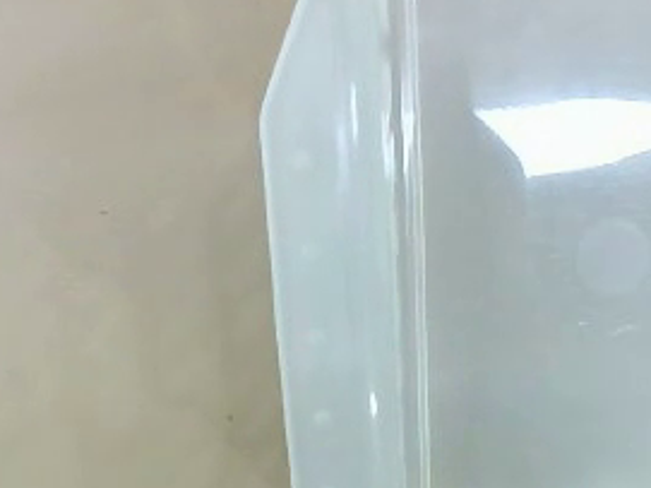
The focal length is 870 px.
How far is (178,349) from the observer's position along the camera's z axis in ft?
0.610

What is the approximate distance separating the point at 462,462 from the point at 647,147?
80mm

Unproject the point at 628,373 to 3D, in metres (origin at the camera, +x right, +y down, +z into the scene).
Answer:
(0.067, 0.028, 0.183)

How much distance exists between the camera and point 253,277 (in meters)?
0.181

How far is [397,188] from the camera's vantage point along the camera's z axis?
0.177m

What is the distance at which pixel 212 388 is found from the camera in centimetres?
18.8

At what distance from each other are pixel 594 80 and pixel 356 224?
94 mm

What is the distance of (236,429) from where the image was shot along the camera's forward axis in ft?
0.622

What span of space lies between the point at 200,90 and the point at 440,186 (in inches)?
2.05

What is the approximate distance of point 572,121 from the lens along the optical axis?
0.172m

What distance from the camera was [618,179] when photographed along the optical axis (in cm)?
17.5

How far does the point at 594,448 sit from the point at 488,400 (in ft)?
0.092

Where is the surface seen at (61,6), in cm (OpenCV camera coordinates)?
(-5.4, -5.0, 17.0)

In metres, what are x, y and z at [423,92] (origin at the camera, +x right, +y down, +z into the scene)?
(0.019, -0.031, 0.173)

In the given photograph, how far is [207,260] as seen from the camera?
181mm

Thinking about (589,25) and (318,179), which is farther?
(589,25)

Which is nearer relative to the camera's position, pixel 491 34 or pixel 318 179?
pixel 318 179

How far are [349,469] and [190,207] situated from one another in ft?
0.297

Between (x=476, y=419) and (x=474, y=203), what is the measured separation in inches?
1.90

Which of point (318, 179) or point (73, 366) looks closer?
point (318, 179)

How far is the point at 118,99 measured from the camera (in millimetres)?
174
